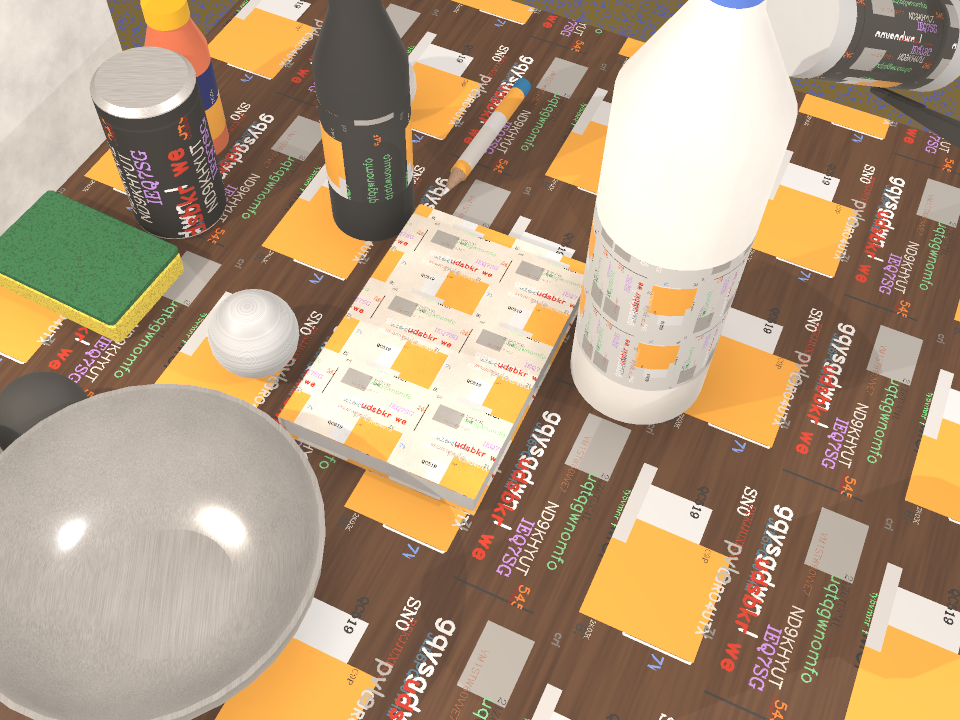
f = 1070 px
> i need the depth for the marker seen at x=487, y=133
Options: 136 cm | 48 cm | 227 cm | 81 cm
81 cm
> Estimate the distance from the camera to the sponge seen at x=86, y=265.
Options: 36 cm | 71 cm | 143 cm | 18 cm
71 cm
> Estimate depth: the can seen at x=160, y=140.
Options: 148 cm | 31 cm | 68 cm | 14 cm
68 cm
> Give me the range from the camera to the ball seen at x=253, y=333.
Options: 28 cm | 18 cm | 42 cm | 65 cm
65 cm
> What's the camera depth reading for point x=945, y=232?
Options: 119 cm | 78 cm
78 cm
> Does the camera see point x=127, y=277 at a greater distance than point x=158, y=650?
Options: Yes | No
Yes
> Looking at this photo, what's the depth of point x=138, y=116?
Options: 95 cm | 66 cm
66 cm
